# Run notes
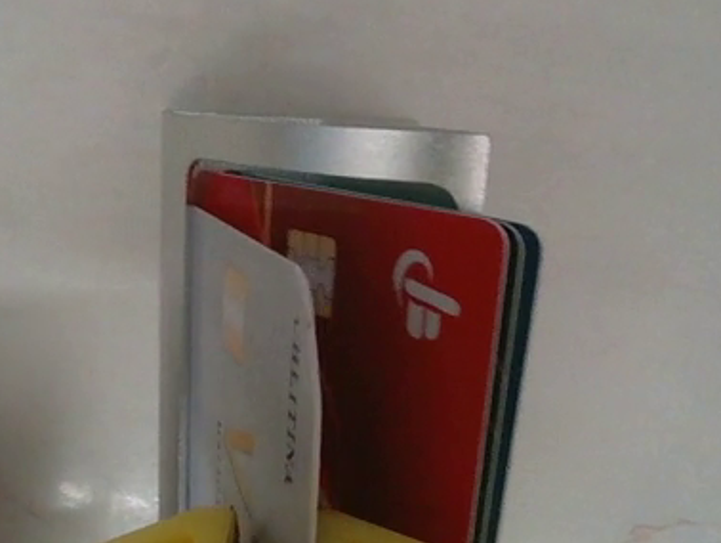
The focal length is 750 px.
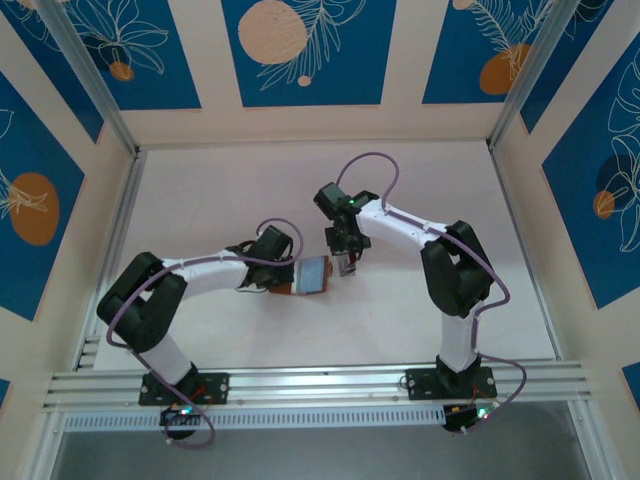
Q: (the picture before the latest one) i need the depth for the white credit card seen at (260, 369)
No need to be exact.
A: 82 mm
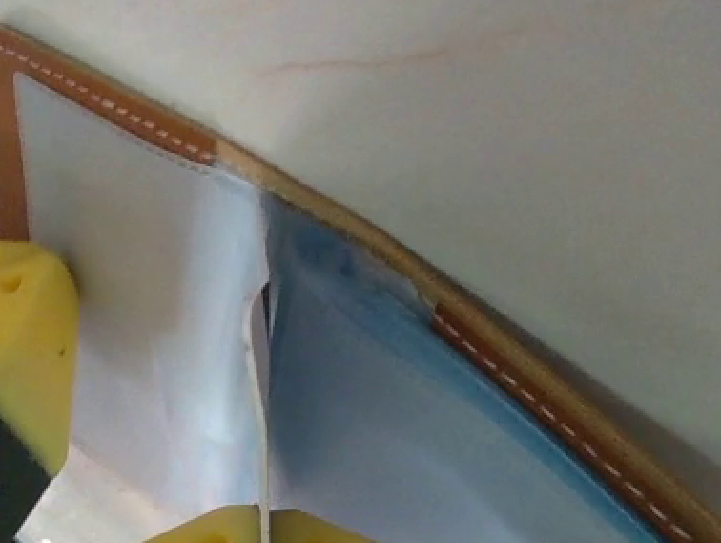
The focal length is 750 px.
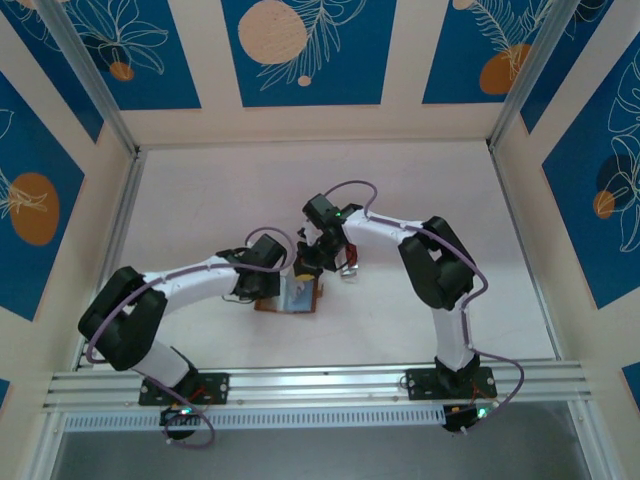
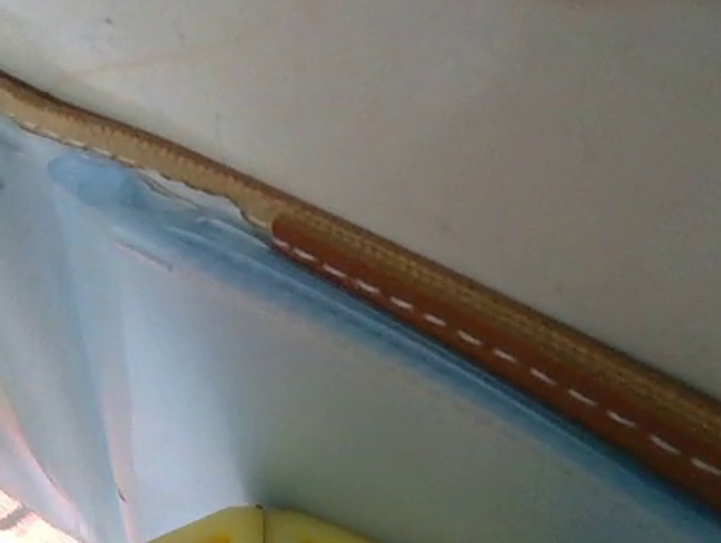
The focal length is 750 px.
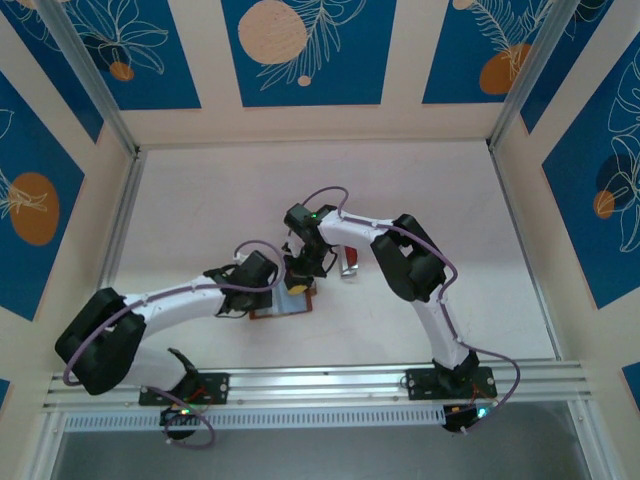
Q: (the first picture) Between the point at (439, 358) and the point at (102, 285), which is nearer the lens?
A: The point at (439, 358)
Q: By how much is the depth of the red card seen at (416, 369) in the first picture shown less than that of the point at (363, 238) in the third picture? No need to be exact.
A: 25 mm
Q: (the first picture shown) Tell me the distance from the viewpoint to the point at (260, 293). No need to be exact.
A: 82 mm
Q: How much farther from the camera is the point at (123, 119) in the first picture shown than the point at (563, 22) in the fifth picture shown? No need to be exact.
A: 80 mm
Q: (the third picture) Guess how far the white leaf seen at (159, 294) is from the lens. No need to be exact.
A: 142 mm
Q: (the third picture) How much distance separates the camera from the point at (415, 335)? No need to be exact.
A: 109 mm
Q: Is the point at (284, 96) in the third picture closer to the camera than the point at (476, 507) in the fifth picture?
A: No
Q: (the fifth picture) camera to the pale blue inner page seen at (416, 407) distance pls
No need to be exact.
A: 66 mm
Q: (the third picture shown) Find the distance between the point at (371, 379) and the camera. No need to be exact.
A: 118 mm
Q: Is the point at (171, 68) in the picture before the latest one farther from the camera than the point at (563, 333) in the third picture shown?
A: No
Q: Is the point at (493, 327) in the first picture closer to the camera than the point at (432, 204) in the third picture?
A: Yes
